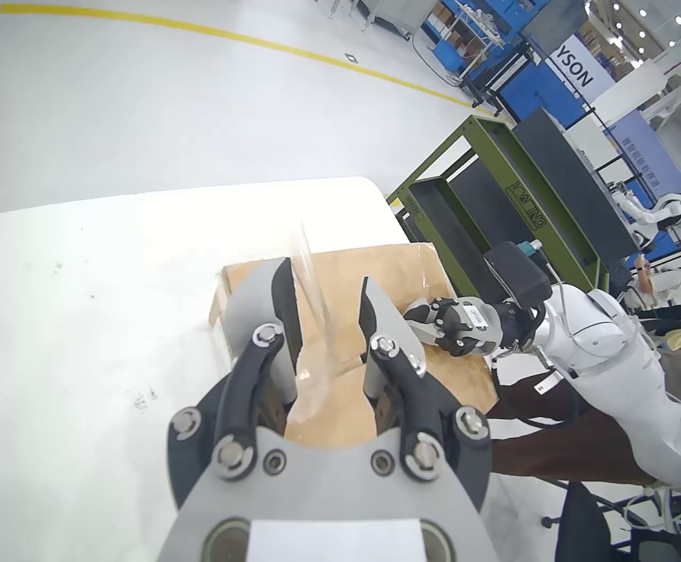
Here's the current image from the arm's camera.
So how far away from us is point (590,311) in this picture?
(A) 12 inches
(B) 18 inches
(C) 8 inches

A

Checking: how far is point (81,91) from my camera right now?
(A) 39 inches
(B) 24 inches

A

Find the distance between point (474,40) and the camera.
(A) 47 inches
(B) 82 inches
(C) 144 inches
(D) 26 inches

C

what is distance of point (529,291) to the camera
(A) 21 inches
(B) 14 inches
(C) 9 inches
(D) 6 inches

C

